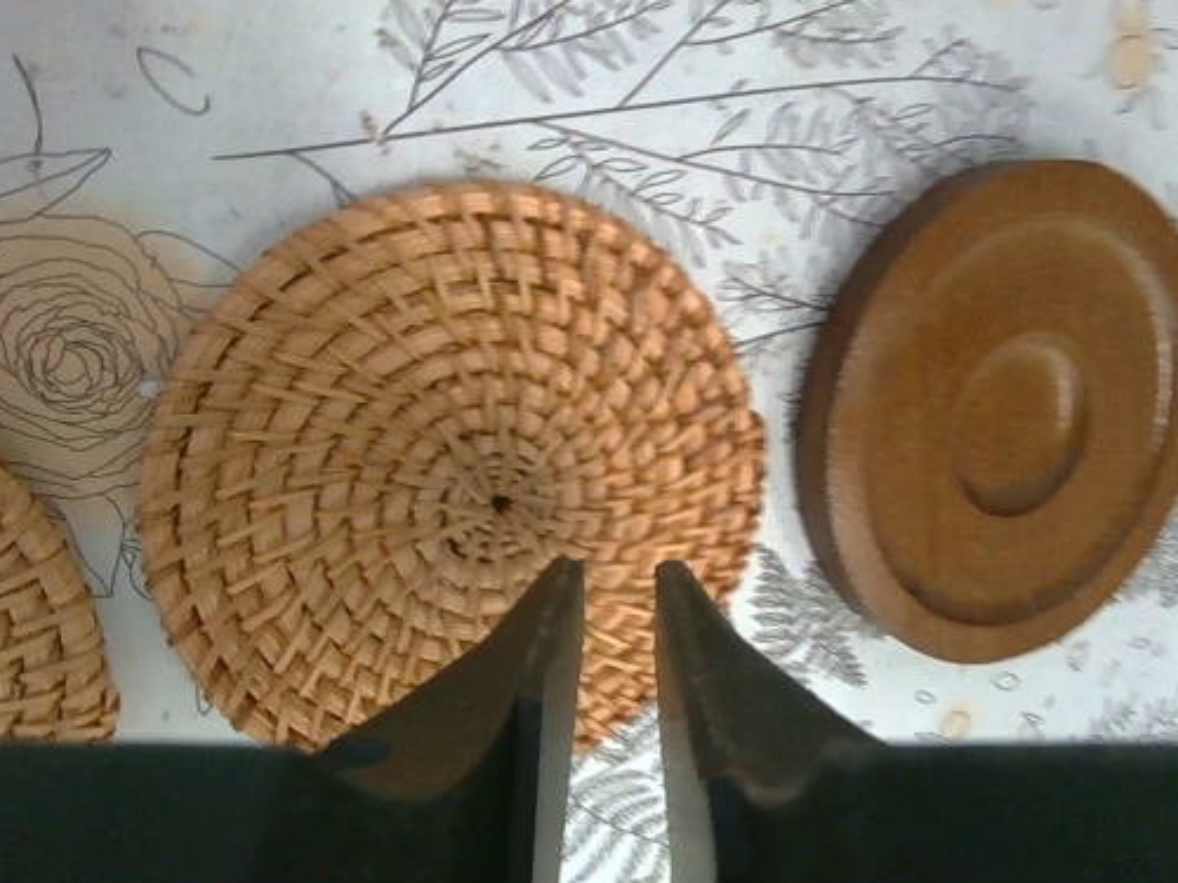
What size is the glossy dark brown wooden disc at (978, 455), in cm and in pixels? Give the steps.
Actual size ≈ 10.5 cm
Opposite edges: (891, 629), (1119, 174)
Apparent size = √((1119 − 891)² + (629 − 174)²) = 509 px
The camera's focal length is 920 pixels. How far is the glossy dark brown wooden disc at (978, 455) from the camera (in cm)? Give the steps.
Depth = focal length × actual size / apparent size = 920 × 10.5 / 509 = 19.0 cm
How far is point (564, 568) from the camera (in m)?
0.138
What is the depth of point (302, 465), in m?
0.142
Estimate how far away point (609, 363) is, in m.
0.158
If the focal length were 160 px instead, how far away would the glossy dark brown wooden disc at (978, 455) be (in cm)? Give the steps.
Depth = focal length × actual size / apparent size = 160 × 10.5 / 509 = 3.3 cm
